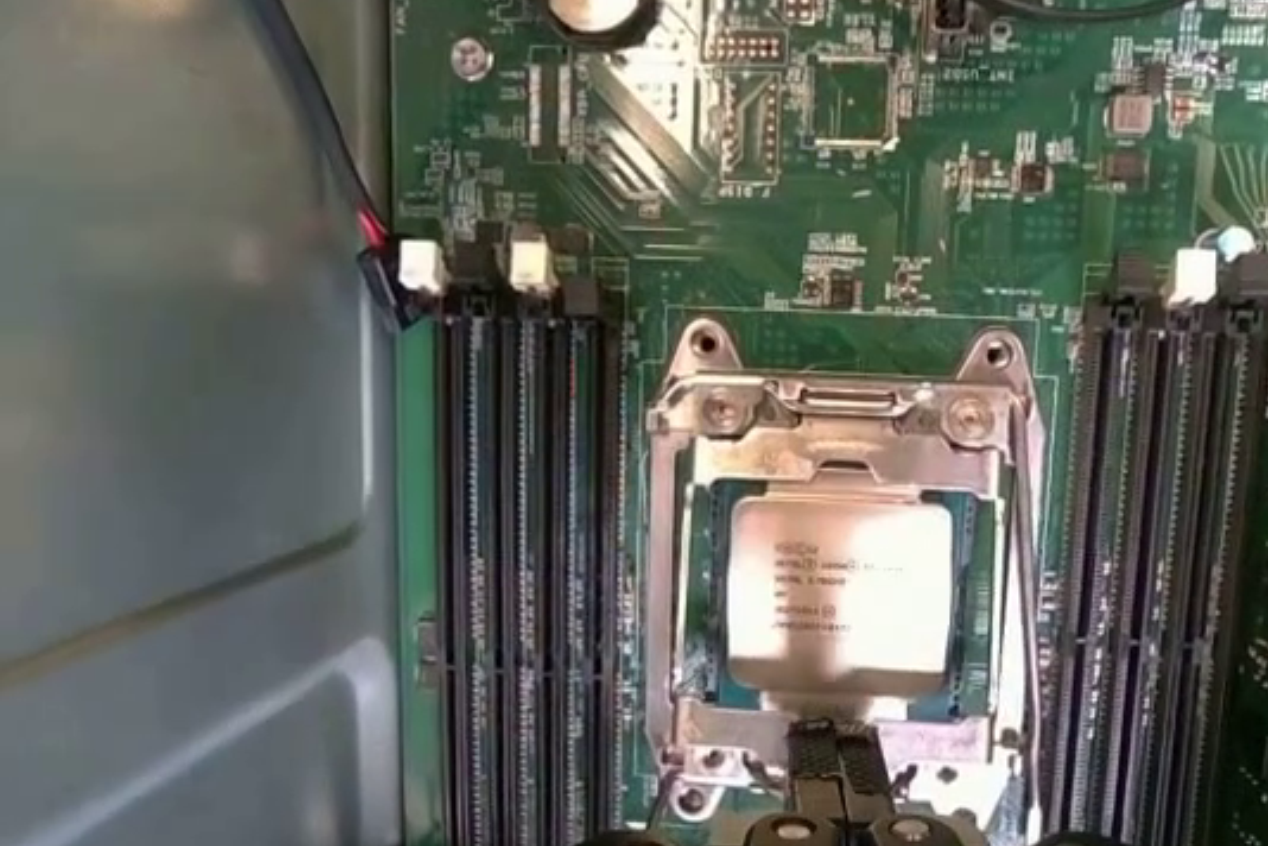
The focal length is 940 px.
How wide do my fingers need to spread to hold the cpu, in millimetres? Format: JSON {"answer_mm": 43}
Depth of the green motherboard from the viewer, in millimetres? Format: JSON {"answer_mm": 175}
